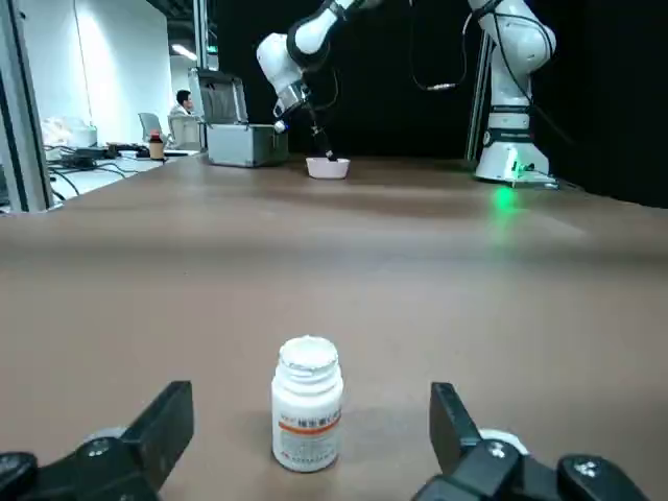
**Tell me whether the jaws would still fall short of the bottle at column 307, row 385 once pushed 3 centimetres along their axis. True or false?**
False.

